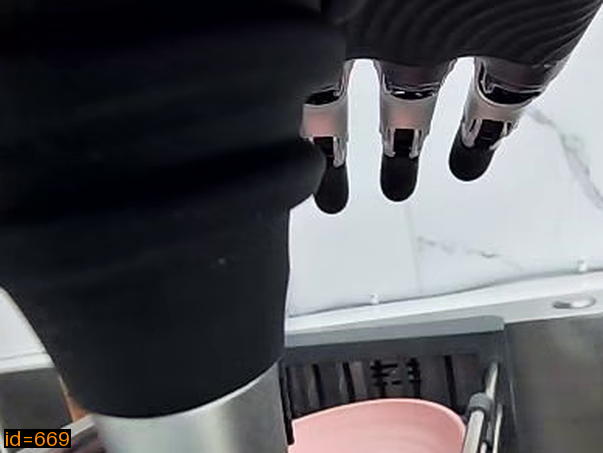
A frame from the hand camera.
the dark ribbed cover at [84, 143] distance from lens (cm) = 4.8
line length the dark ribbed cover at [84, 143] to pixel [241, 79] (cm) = 1.7
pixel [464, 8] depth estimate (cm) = 8.5
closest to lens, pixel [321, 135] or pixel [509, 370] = pixel [321, 135]
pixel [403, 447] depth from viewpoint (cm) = 24.2
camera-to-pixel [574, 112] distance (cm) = 42.2
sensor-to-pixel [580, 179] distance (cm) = 41.8
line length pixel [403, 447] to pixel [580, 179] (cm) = 30.9
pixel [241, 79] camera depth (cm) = 5.2
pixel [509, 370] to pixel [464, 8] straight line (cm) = 24.5
